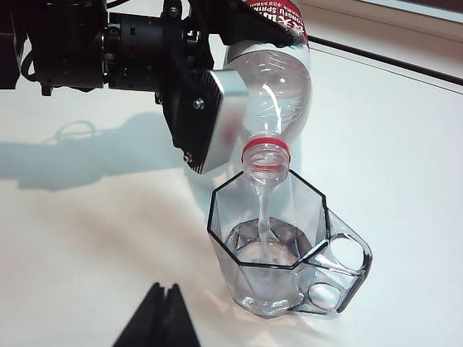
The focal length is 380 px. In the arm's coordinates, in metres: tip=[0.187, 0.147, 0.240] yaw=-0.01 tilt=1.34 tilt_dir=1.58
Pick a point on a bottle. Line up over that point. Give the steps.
Bottle: pixel (272, 79)
Going straight down, the gripper lands: below the image
Offset right in the image: about 0.050 m
Offset up in the image: about 0.193 m
Image right, in the arm's axes = (cos(yaw), sin(yaw)) = (cos(-0.01), sin(-0.01)) = (1.000, -0.010)
Image up, in the arm's axes = (-sin(yaw), cos(yaw)) = (0.010, 1.000)
Move = offset right * image right + offset up * image up = 0.050 * (1.000, -0.010) + 0.193 * (0.010, 1.000) = (0.052, 0.193) m
Goal = tip + move = (0.187, 0.147) + (0.052, 0.193) = (0.239, 0.340) m
Length of the move = sqrt(0.052^2 + 0.193^2) = 0.200 m
Lined up before moving (within 0.02 m)? 0.200 >= 0.02, so no
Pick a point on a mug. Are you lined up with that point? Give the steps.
Mug: pixel (272, 246)
Going straight down, the gripper lands: below the image
Offset right in the image: about 0.052 m
Offset up in the image: about 0.140 m
Image right, in the arm's axes = (cos(yaw), sin(yaw)) = (cos(-0.01), sin(-0.01)) = (1.000, -0.010)
Image up, in the arm's axes = (-sin(yaw), cos(yaw)) = (0.010, 1.000)
Move = offset right * image right + offset up * image up = 0.052 * (1.000, -0.010) + 0.140 * (0.010, 1.000) = (0.053, 0.139) m
Goal = tip + move = (0.187, 0.147) + (0.053, 0.139) = (0.240, 0.286) m
Length of the move = sqrt(0.053^2 + 0.139^2) = 0.149 m
Lined up (within 0.02 m)? 0.149 >= 0.02, so no
